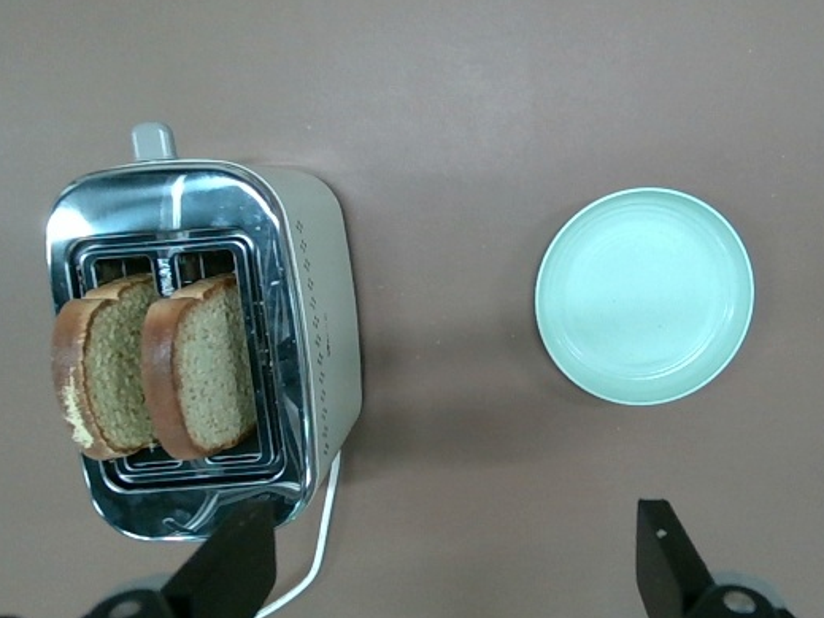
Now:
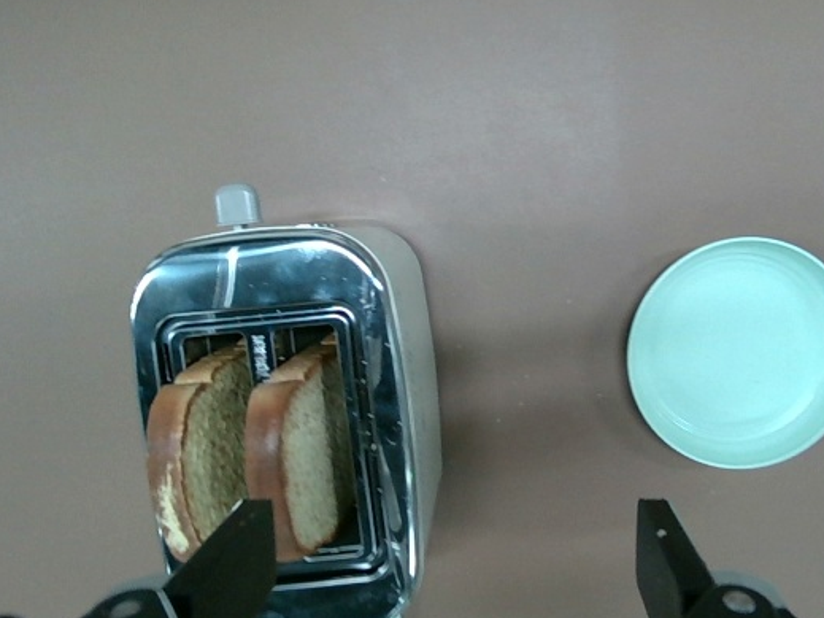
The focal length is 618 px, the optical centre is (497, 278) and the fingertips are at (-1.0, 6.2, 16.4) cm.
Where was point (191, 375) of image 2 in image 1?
[99, 292]
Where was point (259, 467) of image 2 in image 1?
[153, 372]
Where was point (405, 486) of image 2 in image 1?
[300, 399]
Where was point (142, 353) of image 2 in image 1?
[56, 272]
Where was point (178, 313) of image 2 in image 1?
[89, 237]
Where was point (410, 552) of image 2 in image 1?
[306, 459]
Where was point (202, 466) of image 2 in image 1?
[107, 372]
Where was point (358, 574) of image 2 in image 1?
[257, 478]
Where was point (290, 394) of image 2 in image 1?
[185, 309]
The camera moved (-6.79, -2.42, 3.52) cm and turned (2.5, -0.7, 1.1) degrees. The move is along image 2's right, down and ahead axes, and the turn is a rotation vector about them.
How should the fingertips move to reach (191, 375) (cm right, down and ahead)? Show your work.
In image 1: (99, 292)
Lens distortion: small
Without the rotation = (99, 292) rotated by (-2.5, 0.7, -1.1) degrees = (109, 326)
Shift in x = 109 - 191 = -82 px
Pixels from centre = 109 - 497 = -388 px
Depth = (focal length * move right - pixels from centre * move ahead) / shift = (618 * (-6.79) - (-388) * 3.52) / (-82) = (-4196.22 - (-1365.76)) / (-82) = -2830.46 / (-82) = 34.5 cm
Right of the camera ~ -17.3 cm
Down from the camera ~ 5.5 cm
From the fingertips = (right, down, depth) - fingertips = (-17.3, 5.5, 34.5) - (-1.0, 6.2, 16.4) = (-16.3, -0.7, 18.1) cm
Would the fingertips close on that exact spot? no
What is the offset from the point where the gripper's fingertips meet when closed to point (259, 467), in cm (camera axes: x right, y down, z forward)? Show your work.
In image 1: (153, 372)
Lens distortion: small
Without the rotation = (153, 372) rotated by (-2.5, 0.7, -1.1) degrees = (162, 406)
Shift in x = 162 - 259 = -97 px
Pixels from centre = 162 - 497 = -335 px
Depth = (focal length * move right - pixels from centre * move ahead) / shift = (618 * (-6.79) - (-335) * 3.52) / (-97) = (-4196.22 - (-1179.2)) / (-97) = -3017.02 / (-97) = 31.1 cm
Right of the camera ~ -12.1 cm
Down from the camera ~ 9.6 cm
From the fingertips = (right, down, depth) - fingertips = (-12.1, 9.6, 31.1) - (-1.0, 6.2, 16.4) = (-11.1, 3.4, 14.7) cm
Would the fingertips close on that exact spot? no
